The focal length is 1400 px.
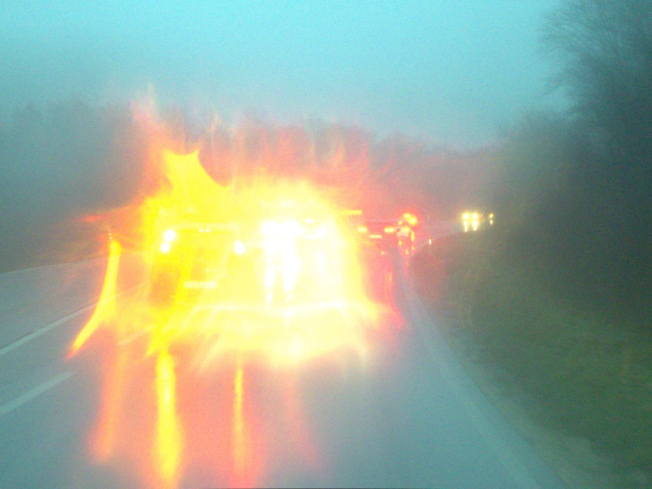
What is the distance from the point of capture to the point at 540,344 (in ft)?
58.1

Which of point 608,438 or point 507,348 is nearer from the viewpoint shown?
point 608,438

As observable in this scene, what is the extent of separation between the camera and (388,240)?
57191 mm

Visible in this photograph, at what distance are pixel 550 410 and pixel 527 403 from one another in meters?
0.49

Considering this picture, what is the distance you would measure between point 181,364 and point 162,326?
0.63m

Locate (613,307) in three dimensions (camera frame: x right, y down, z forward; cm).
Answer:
(524, 115, 2549)

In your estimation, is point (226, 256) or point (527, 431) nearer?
point (527, 431)

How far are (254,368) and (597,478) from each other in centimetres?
1234

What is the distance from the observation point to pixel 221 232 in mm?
21416

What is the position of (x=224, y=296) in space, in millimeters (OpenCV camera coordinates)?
(-1532, 775, 20988)

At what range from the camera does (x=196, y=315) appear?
2093 centimetres

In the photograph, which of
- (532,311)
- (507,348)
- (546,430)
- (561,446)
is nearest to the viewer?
(561,446)

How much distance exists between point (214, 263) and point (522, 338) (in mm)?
5284

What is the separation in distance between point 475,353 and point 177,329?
221 inches

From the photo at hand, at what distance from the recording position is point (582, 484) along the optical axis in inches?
338

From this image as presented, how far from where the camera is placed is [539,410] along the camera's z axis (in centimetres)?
1165

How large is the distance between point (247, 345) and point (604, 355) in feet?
21.6

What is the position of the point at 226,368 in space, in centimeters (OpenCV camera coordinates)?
(-150, 186, 2098)

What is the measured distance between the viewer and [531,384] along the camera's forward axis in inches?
531

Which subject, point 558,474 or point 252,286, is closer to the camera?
point 558,474

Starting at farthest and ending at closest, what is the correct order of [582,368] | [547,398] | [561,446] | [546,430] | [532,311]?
[532,311] > [582,368] > [547,398] > [546,430] > [561,446]

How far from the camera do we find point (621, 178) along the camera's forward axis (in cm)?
3191

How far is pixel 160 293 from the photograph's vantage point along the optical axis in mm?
20820
